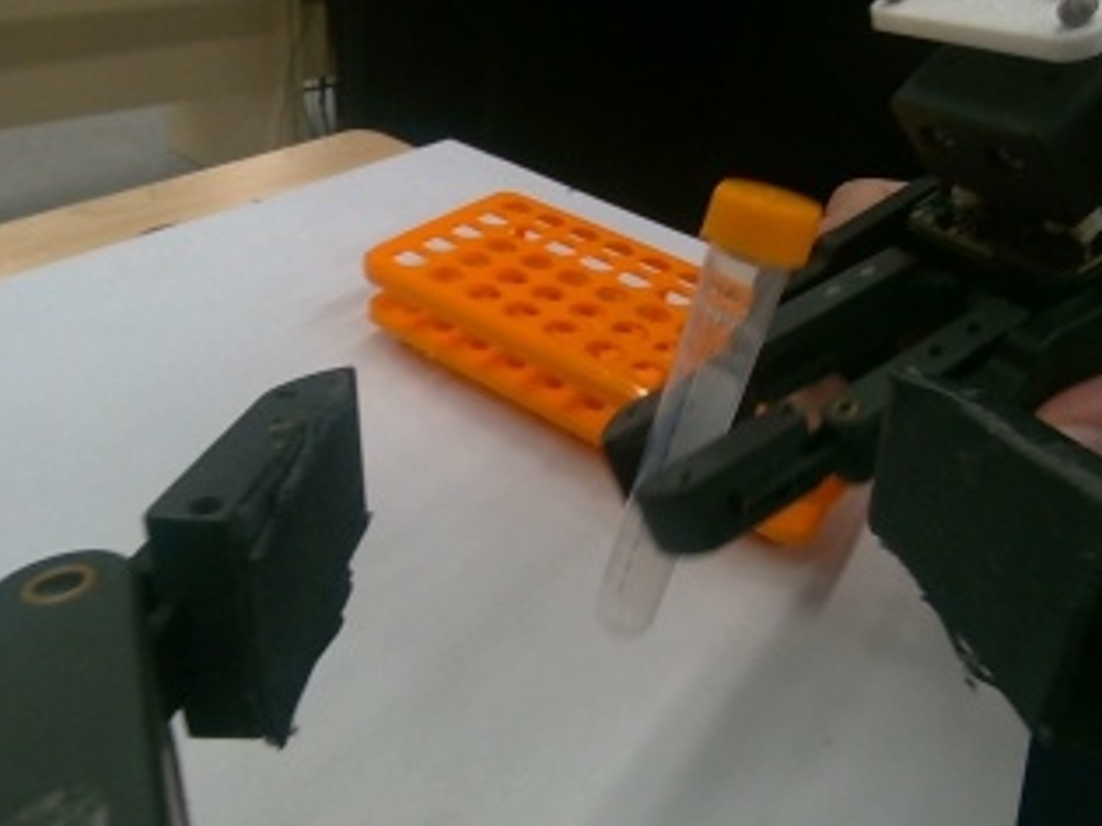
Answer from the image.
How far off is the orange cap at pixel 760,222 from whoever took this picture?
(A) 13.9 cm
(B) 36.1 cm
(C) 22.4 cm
(A)
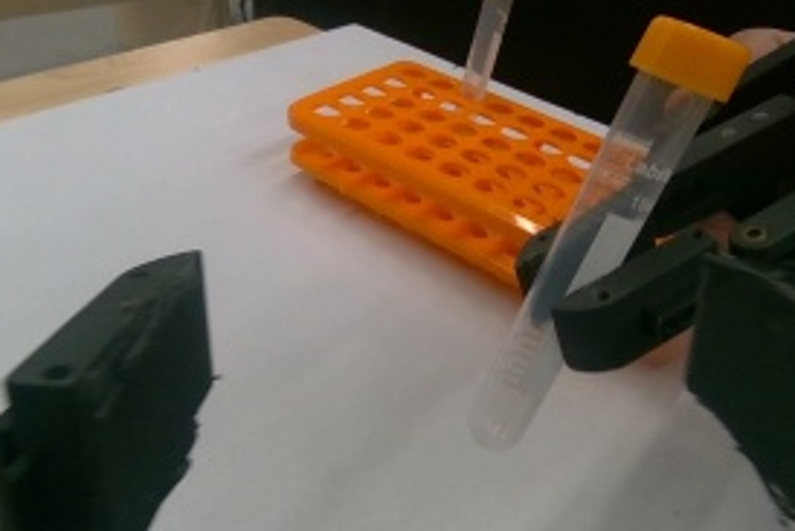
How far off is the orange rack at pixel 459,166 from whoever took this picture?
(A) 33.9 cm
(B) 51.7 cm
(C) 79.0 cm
(A)
